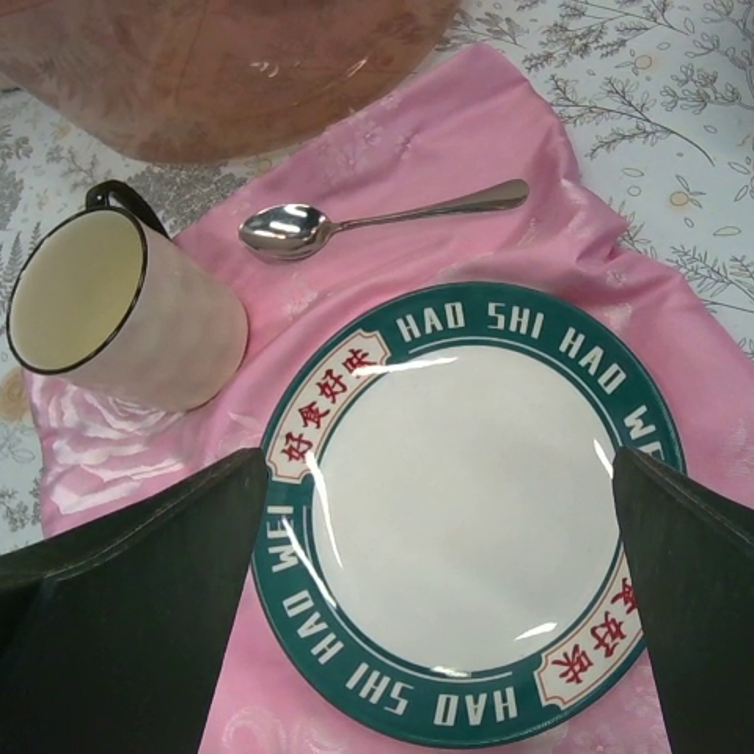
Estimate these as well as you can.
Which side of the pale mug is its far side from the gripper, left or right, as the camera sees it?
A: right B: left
B
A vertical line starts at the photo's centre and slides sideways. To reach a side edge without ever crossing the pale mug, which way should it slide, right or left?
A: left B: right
B
